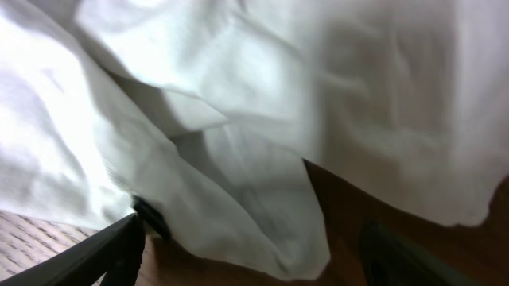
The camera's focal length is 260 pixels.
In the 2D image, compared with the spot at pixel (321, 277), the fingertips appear higher.
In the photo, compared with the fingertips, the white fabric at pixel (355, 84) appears higher.
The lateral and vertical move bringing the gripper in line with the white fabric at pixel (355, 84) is 44 millimeters to the right and 48 millimeters up.
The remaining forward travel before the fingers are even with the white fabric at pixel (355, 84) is 39 millimeters.
